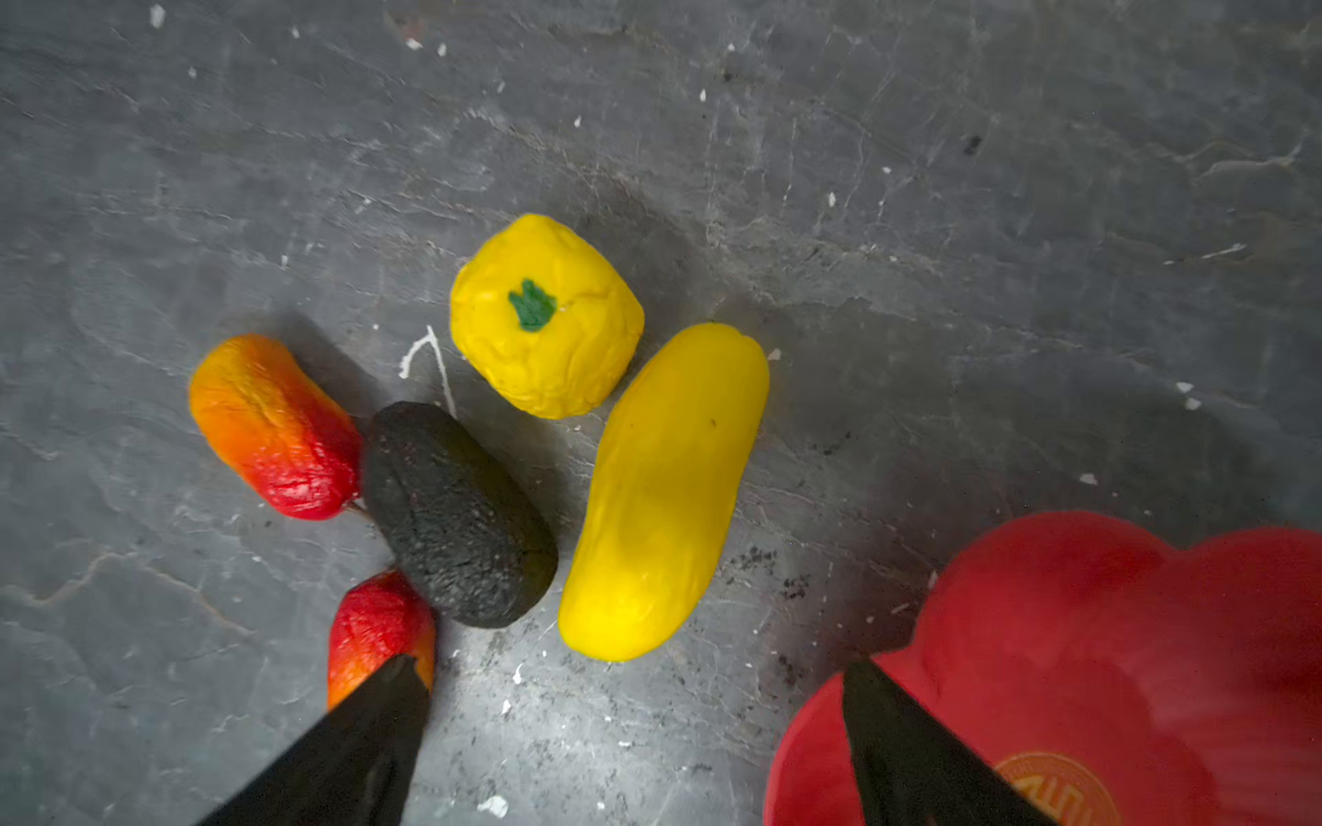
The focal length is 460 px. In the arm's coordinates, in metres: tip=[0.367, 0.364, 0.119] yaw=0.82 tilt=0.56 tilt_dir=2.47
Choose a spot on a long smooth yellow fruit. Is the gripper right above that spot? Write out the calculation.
Long smooth yellow fruit: pixel (665, 493)
Going straight down, the gripper lands at: (642, 592)
Gap right in the picture: about 0.007 m
Gap up in the picture: about 0.029 m
Picture right, in the arm's axes = (cos(yaw), sin(yaw)) = (cos(0.82), sin(0.82)) = (0.682, 0.731)
Picture up, in the arm's axes = (-sin(yaw), cos(yaw)) = (-0.731, 0.682)
Move = gap right * picture right + gap up * picture up = 0.007 * (0.682, 0.731) + 0.029 * (-0.731, 0.682) = (-0.016, 0.025) m
Goal = tip + move = (0.367, 0.364) + (-0.016, 0.025) = (0.351, 0.389) m
Length of the move = sqrt((-0.016)^2 + 0.025^2) = 0.030 m
Lined up (within 0.02 m)? 0.030 >= 0.02, so no
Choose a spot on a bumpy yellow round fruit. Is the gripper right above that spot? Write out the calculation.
Bumpy yellow round fruit: pixel (548, 315)
Going straight down, the gripper lands at: (642, 592)
Gap right in the picture: about -0.029 m
Gap up in the picture: about 0.082 m
Picture right, in the arm's axes = (cos(yaw), sin(yaw)) = (cos(0.82), sin(0.82)) = (0.682, 0.731)
Picture up, in the arm's axes = (-sin(yaw), cos(yaw)) = (-0.731, 0.682)
Move = gap right * picture right + gap up * picture up = -0.029 * (0.682, 0.731) + 0.082 * (-0.731, 0.682) = (-0.080, 0.035) m
Goal = tip + move = (0.367, 0.364) + (-0.080, 0.035) = (0.287, 0.399) m
Length of the move = sqrt((-0.080)^2 + 0.035^2) = 0.087 m
Lined up (within 0.02 m)? 0.087 >= 0.02, so no
